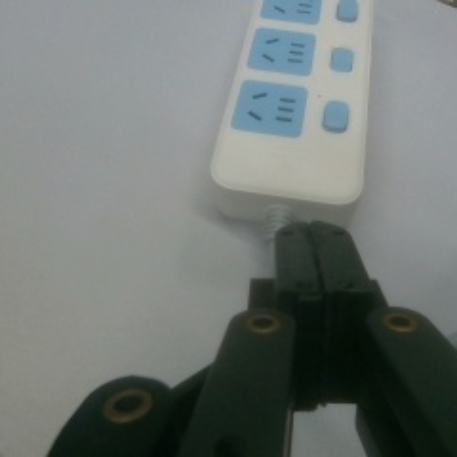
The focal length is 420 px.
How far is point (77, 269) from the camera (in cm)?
19.5
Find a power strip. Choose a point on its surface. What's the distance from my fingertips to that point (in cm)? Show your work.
Where the fingertips would meet: at (304, 252), depth ≈ 11.2 cm
Power strip: at (288, 162), depth ≈ 19.2 cm
Forward = object depth - fingertip depth = 19.2 - 11.2 = 8.0 cm
Right of the fingertips ≈ -0.1 cm
Down from the fingertips ≈ -3.7 cm
Distance = √(forward² + right² + down²) = √(8.0² + (-0.1)² + (-3.7)²) = 8.8 cm
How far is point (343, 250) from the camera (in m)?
0.100
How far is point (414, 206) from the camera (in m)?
0.217
